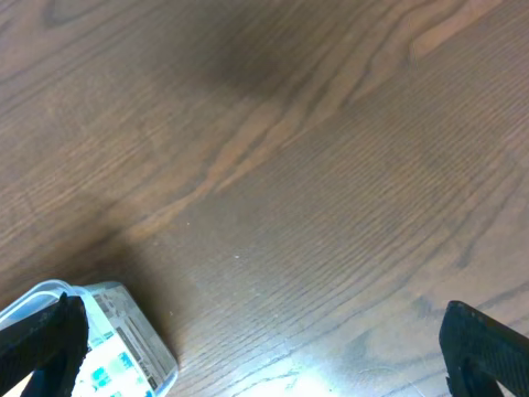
lateral offset of the container @ (128, 368) from the gripper fingers? Report lengths in cm. Tell me briefly. 10.5 cm left, approximately.
How far ahead of the fingertips is the container @ (128, 368), measured along the gripper's pointing direction? Report lengths in cm. Tell me briefly. About 12.3 cm, forward only.
